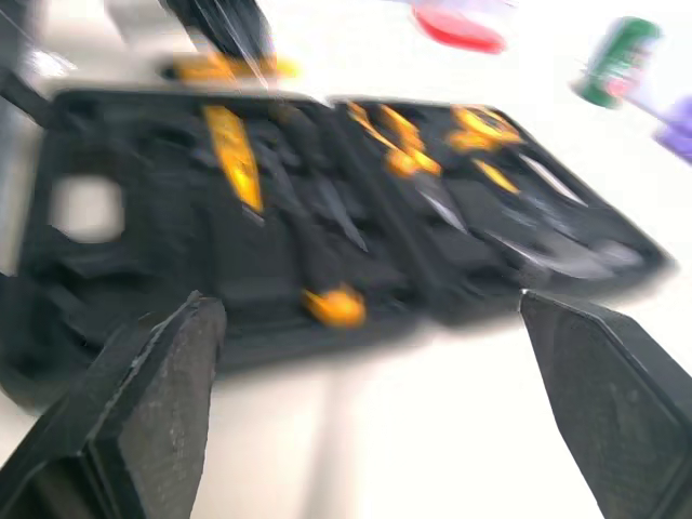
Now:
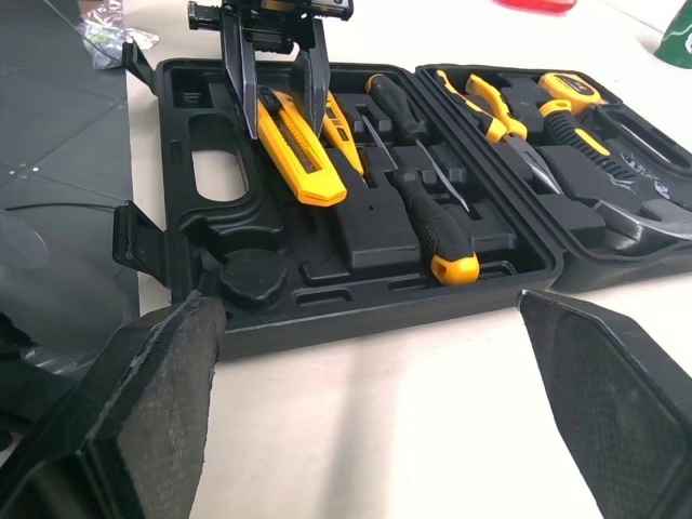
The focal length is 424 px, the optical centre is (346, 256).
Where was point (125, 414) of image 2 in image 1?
on the gripper
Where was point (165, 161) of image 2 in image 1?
[35, 195]
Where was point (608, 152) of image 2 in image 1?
[515, 190]
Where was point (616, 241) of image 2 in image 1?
[510, 275]
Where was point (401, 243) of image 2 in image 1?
[280, 282]
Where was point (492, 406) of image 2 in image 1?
[360, 453]
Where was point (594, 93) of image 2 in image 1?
[509, 131]
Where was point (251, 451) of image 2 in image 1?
hidden
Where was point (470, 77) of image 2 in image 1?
[386, 111]
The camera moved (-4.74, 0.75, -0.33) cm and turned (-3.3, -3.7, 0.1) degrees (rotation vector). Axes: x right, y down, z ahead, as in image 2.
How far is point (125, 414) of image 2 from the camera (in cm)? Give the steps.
In image 1: it moves with the camera, so can't triangulate
Estimated depth ≈ 5.4 cm
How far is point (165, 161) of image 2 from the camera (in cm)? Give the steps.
In image 1: (35, 195)
Lens distortion: small
Without the rotation = (35, 195) rotated by (3.3, 3.7, -0.1) degrees = (72, 174)
Parallax in x = 72 - 165 = -93 px
Pixels from centre = 72 - 346 = -274 px
Depth = (focal length × move right - pixels from centre × move ahead) / parallax = (424 × (-4.74) - (-274) × (-0.33)) / (-93) = (-2009.76 - 90.42) / (-93) = -2100.18 / (-93) = 22.6 cm
